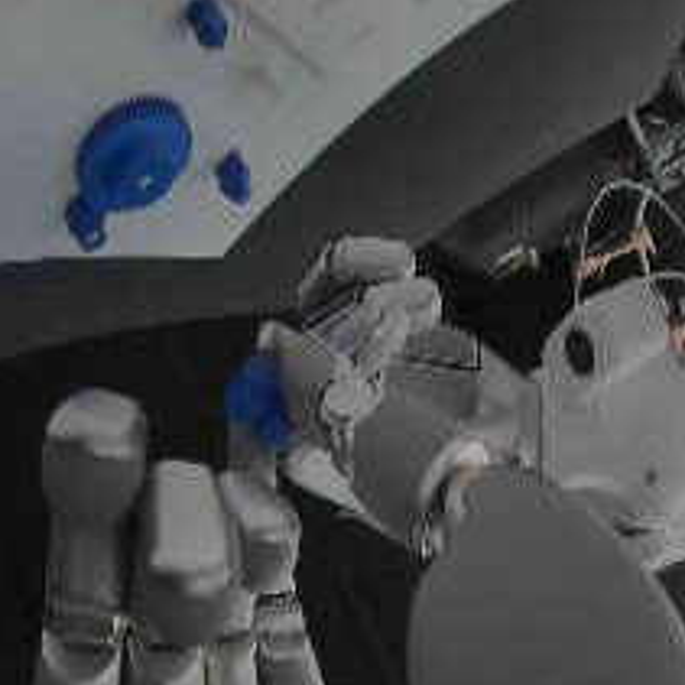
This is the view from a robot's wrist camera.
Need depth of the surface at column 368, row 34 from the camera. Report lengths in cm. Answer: 23.7cm
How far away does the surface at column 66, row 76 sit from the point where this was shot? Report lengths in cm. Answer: 15.5cm
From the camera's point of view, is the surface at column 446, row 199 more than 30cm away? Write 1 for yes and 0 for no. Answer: 1
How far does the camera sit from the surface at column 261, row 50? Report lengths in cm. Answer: 21.3cm
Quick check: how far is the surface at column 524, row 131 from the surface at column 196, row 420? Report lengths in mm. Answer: 657mm
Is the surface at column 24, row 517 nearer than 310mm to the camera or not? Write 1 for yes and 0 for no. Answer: 0
